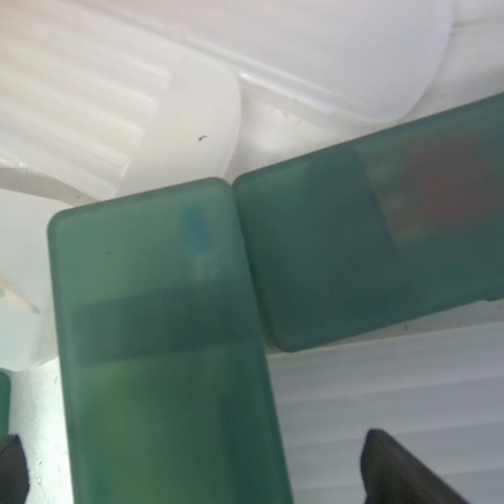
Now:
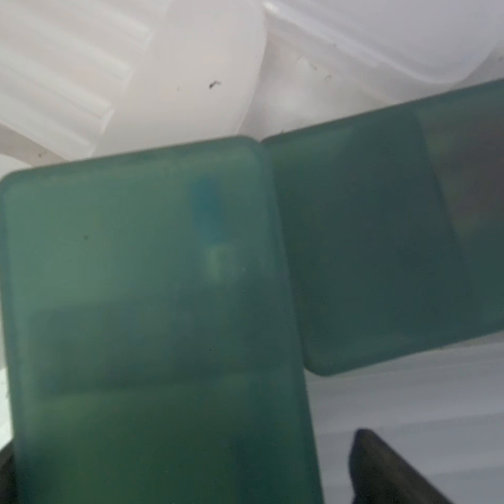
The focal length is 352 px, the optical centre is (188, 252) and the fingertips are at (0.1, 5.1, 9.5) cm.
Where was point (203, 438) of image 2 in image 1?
[187, 389]
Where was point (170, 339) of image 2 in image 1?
[163, 321]
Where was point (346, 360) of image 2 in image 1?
[310, 339]
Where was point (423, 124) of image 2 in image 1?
[362, 156]
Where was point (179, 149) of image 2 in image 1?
[170, 189]
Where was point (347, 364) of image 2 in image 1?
[310, 342]
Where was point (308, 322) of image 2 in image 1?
[276, 312]
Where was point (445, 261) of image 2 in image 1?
[384, 261]
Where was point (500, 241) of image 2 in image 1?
[428, 243]
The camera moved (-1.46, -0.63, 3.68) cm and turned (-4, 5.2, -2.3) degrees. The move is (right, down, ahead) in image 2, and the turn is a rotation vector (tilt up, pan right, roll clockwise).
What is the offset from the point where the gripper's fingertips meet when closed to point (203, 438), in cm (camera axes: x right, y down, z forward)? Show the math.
Match in image 1: (187, 389)
Lens distortion: small
Without the rotation = (187, 389) rotated by (4, -5.2, 2.3) degrees = (150, 361)
Parallax in y = 361 - 438 = -77 px
Pixels from centre = 361 - 252 = 109 px
Depth = (focal length × move down - pixels from centre × move ahead) / parallax = (352 × (-0.63) - 109 × 3.68) / (-77) = (-221.76 - 401.12) / (-77) = -622.88 / (-77) = 8.1 cm
Right of the camera ≈ 0.3 cm
Down from the camera ≈ 4.0 cm
From the fingertips = (right, down, depth) - fingertips = (0.3, 4.0, 8.1) - (0.1, 5.1, 9.5) = (0.2, -1.1, -1.4) cm
Between the fingers? maybe
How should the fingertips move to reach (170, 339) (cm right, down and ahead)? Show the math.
Match in image 1: (163, 321)
Lens distortion: small
Without the rotation = (163, 321) rotated by (4, -5.2, 2.3) degrees = (129, 295)
Parallax in y = 295 - 339 = -44 px
Pixels from centre = 295 - 252 = 43 px
Depth = (focal length × move down - pixels from centre × move ahead) / parallax = (352 × (-0.63) - 43 × 3.68) / (-44) = (-221.76 - 158.24) / (-44) = -380 / (-44) = 8.6 cm
Right of the camera = (x - centre x) × depth / focal length = (170 - 188) × 8.6 / 352 = -0.4 cm
Down from the camera = (y - centre y) × depth / focal length = (339 - 252) × 8.6 / 352 = 2.1 cm
From the fingertips = (right, down, depth) - fingertips = (-0.4, 2.1, 8.6) - (0.1, 5.1, 9.5) = (-0.5, -3.0, -0.9) cm
Between the fingers? no
